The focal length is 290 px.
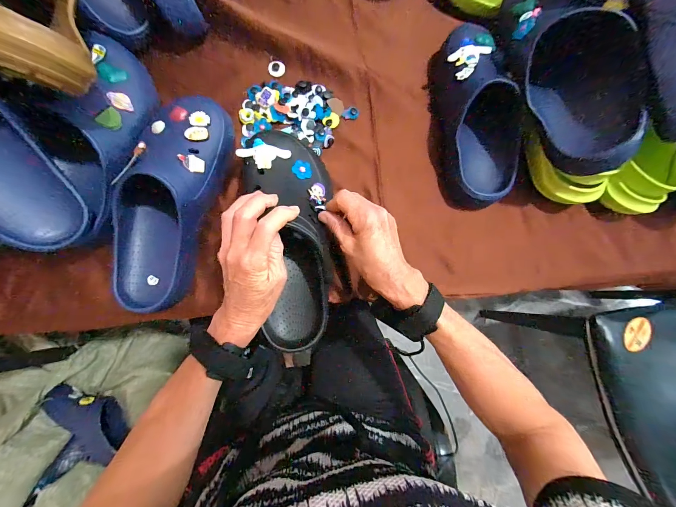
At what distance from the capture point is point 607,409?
60.3 centimetres

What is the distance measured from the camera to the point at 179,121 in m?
0.353

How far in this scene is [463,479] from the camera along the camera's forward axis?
2.967ft

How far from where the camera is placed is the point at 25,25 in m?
0.233

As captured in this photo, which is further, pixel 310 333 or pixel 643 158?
pixel 643 158

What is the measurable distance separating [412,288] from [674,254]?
45.8 centimetres

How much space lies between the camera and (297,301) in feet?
1.222

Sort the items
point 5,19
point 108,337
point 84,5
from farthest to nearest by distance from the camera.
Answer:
point 108,337, point 84,5, point 5,19

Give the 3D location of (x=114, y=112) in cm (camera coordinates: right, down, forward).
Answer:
(-27.2, -17.1, 34.7)

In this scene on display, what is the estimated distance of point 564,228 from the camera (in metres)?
0.455

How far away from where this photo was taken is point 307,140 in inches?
16.34

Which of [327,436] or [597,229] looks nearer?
[327,436]

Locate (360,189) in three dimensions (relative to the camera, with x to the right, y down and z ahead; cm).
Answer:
(3.1, -9.2, 41.2)

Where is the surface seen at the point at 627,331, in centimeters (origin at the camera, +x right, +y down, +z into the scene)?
(59.0, 15.9, 58.4)

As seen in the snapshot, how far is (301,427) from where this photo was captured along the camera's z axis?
40.0 cm

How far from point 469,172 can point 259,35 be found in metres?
0.369

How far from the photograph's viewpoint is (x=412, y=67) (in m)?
0.451

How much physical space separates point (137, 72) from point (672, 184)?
0.740m

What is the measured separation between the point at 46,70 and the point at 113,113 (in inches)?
3.99

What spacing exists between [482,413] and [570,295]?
3.207 ft

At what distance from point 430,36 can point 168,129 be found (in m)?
0.424

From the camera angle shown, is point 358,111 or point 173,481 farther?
point 358,111

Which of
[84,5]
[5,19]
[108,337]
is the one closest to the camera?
[5,19]
